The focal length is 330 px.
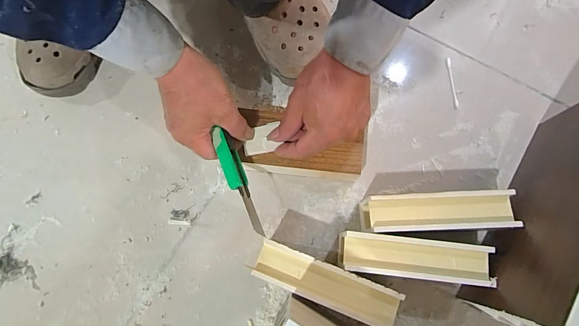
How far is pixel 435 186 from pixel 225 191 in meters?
0.278

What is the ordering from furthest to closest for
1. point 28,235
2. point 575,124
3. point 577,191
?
point 28,235 → point 575,124 → point 577,191

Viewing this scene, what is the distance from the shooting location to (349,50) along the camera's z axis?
305 mm

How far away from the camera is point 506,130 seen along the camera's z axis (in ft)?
1.464

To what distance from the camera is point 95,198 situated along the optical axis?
43.3 centimetres

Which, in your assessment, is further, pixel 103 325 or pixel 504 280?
pixel 103 325

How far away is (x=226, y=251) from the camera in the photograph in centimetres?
41.3

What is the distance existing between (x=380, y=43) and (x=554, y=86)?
0.331 m

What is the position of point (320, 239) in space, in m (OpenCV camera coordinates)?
(0.039, 0.098, 0.415)

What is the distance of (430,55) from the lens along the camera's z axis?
47.3 centimetres

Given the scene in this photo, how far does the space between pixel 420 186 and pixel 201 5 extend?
0.415m

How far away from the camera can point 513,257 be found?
33.9cm

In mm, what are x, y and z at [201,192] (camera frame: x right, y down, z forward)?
(-117, 40, 434)

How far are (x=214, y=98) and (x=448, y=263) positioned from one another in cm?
30.5

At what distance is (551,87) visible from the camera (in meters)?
0.461

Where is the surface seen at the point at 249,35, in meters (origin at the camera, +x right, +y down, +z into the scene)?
(-0.060, -0.188, 0.487)

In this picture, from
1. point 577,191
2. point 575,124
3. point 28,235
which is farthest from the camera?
point 28,235

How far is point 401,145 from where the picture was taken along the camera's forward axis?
1.464ft

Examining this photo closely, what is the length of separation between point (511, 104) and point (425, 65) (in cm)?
12.8

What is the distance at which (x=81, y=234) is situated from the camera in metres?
0.421

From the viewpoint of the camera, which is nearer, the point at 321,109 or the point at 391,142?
the point at 321,109

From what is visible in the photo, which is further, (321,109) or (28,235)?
(28,235)

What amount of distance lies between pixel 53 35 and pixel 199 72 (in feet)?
0.376
